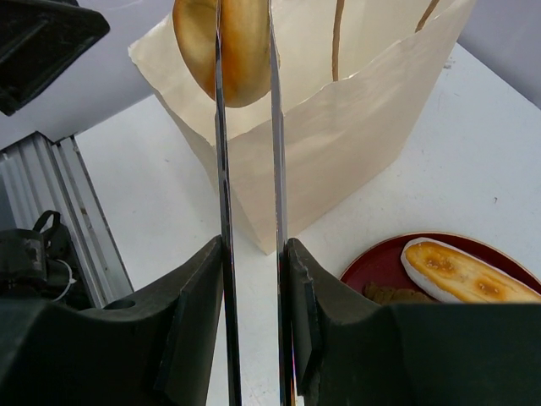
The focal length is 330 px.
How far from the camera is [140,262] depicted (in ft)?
1.68

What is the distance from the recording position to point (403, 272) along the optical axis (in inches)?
18.00

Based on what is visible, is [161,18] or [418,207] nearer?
[418,207]

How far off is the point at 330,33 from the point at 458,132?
29.3cm

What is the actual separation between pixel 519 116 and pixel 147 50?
569mm

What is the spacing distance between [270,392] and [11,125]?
2.061 ft

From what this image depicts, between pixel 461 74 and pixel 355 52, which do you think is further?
pixel 461 74

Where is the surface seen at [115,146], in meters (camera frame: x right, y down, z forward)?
(-0.286, -0.112, 0.605)

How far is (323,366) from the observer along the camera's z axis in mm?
58

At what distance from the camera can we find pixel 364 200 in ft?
1.67

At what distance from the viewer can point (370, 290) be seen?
43.2 centimetres

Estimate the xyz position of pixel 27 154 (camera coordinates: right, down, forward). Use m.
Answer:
(-0.463, -0.102, 0.623)

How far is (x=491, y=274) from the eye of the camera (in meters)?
0.40

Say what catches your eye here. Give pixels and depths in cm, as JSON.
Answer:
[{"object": "long cream-striped roll", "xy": [469, 272], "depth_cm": 40.6}, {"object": "plate", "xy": [380, 266], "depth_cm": 46.3}, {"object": "brown pastry", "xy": [397, 294], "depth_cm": 41.0}]

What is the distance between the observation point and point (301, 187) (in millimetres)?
346

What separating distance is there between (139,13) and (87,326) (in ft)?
2.11

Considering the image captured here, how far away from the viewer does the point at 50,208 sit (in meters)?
0.57

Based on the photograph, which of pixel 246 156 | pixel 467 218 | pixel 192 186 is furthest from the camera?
pixel 192 186
